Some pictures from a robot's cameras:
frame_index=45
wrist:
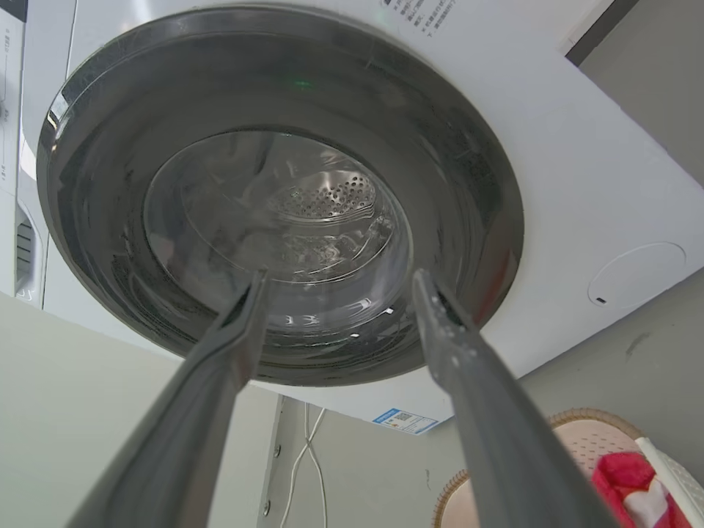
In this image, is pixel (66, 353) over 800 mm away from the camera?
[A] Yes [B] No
[A]
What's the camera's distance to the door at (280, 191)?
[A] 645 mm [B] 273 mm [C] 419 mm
[C]
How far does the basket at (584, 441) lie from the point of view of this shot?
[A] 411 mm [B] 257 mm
[A]
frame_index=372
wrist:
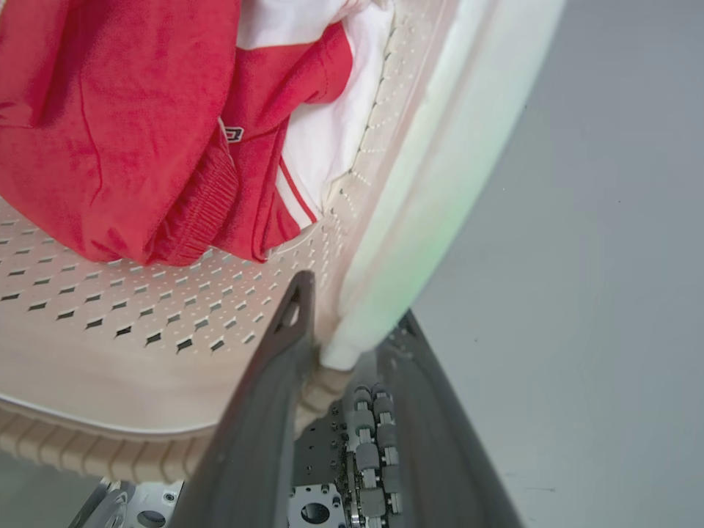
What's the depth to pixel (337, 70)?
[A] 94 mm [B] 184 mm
[B]
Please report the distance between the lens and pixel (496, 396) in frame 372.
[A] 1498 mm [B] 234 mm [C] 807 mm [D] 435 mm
[D]
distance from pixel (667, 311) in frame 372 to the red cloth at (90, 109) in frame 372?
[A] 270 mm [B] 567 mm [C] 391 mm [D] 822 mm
[B]
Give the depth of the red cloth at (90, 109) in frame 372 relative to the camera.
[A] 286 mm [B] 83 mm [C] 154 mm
[C]
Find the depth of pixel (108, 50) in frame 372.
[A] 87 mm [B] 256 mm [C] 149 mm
[C]
